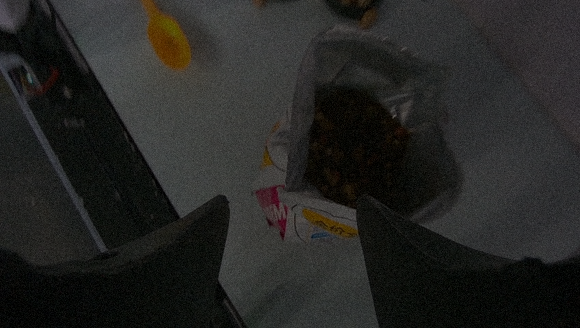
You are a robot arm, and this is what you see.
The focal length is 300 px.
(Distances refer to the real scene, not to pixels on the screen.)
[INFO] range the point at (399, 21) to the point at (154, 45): 0.484 m.
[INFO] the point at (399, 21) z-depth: 0.608 m.
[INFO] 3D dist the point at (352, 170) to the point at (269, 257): 0.212 m.
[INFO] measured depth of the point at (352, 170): 0.430 m.
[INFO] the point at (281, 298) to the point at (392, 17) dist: 0.590 m.
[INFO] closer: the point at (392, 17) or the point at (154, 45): The point at (154, 45).
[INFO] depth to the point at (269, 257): 0.507 m.
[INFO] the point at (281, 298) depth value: 0.496 m.
